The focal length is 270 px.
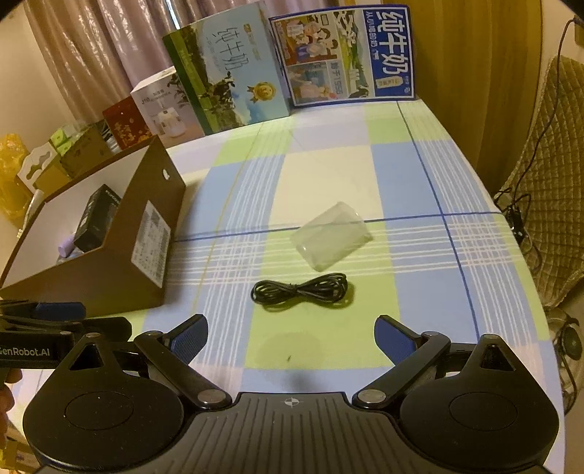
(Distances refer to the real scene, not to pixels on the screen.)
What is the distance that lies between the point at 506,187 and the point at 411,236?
0.663 meters

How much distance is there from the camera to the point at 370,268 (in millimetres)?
276

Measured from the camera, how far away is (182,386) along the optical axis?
6.1cm

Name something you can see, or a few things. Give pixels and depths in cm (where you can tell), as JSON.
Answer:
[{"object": "checked green-and-blue worktop", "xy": [329, 153], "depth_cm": 41.7}, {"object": "clear case", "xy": [330, 236]}, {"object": "cable", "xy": [300, 288]}, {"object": "box", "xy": [120, 263], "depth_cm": 24.3}]

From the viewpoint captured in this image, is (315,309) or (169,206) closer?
(315,309)

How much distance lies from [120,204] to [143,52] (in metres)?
1.488

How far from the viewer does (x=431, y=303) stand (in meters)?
0.234

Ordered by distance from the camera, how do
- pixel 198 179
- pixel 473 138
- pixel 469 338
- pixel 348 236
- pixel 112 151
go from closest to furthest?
pixel 469 338, pixel 348 236, pixel 198 179, pixel 473 138, pixel 112 151

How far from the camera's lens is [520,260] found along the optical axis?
0.750 feet

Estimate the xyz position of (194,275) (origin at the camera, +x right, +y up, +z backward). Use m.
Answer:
(-0.120, -0.028, -0.327)

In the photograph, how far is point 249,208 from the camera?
38.0 cm

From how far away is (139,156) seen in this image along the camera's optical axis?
38.9 cm

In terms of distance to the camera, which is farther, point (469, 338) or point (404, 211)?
point (404, 211)

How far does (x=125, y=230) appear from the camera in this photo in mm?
260

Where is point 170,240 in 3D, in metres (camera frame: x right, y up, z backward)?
(-0.176, 0.018, -0.373)

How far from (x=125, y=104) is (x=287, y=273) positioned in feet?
1.920

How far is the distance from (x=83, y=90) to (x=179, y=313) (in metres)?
1.950

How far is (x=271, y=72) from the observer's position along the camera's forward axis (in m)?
0.455
